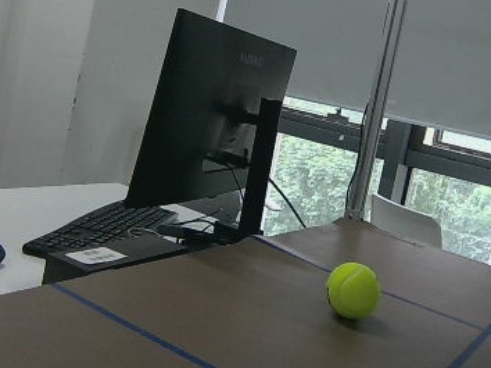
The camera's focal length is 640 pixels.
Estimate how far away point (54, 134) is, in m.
2.167
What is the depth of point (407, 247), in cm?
123.5
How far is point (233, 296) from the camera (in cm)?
79.6
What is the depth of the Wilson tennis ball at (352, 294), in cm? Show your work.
Physical span ≈ 6.6 cm
Edges: (352, 263), (352, 318)
Span in pixels = 318 - 263 = 55 px
Depth = focal length * physical span / span in pixels = 640 * 6.6 / 55 = 76.8 cm
